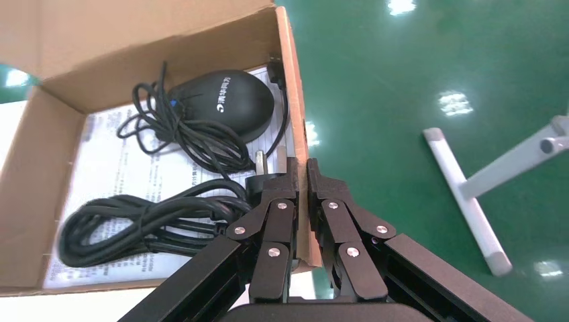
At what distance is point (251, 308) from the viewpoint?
0.214ft

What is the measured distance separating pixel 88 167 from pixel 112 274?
0.11m

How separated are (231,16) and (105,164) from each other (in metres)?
0.18

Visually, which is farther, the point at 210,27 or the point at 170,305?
the point at 210,27

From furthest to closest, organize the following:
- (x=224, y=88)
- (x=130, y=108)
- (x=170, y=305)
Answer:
(x=130, y=108) > (x=224, y=88) > (x=170, y=305)

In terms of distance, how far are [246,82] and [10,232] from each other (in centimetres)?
21.7

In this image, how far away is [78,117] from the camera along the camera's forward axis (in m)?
0.30

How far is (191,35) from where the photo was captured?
233mm

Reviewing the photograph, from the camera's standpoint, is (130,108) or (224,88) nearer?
(224,88)

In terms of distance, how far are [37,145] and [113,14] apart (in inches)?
5.35

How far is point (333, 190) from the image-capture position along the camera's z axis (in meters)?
0.13

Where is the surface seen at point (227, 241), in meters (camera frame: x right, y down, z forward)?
(-0.019, 0.025, 0.094)

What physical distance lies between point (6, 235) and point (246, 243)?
24.0cm

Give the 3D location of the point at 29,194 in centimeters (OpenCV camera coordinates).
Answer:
(-21.6, 2.6, 24.3)

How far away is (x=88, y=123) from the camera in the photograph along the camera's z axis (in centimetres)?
30.5

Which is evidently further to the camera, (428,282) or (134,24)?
(134,24)

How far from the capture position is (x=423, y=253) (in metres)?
0.09

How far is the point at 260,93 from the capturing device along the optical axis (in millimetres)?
218

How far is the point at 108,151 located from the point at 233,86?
157 millimetres

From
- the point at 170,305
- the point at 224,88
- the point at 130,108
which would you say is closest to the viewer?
the point at 170,305

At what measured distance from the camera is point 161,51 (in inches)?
9.70

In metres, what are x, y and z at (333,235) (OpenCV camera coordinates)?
(0.015, 0.023, 0.095)

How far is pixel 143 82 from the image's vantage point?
0.910ft
